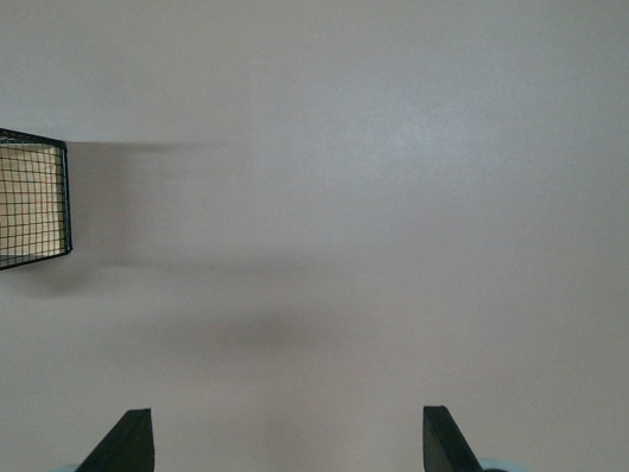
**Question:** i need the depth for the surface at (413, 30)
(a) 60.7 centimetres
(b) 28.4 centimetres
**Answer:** a

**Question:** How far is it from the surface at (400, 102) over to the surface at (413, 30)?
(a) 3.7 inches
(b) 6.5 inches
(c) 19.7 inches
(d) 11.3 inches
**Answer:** a

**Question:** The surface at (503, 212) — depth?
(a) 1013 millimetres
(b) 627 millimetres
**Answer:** b

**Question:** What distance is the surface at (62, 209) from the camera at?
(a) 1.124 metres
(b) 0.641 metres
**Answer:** b

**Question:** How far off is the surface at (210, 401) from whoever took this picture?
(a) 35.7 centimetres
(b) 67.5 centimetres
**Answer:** b

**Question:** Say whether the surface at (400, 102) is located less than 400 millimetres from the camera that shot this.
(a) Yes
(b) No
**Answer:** b

